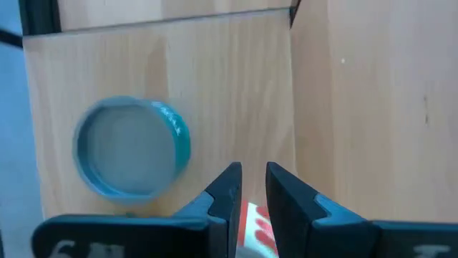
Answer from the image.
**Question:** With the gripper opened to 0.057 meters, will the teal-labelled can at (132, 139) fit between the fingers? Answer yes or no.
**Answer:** No.

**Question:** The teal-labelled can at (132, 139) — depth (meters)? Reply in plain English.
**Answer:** The distance between the lens and the teal-labelled can at (132, 139) is 0.15 meters.

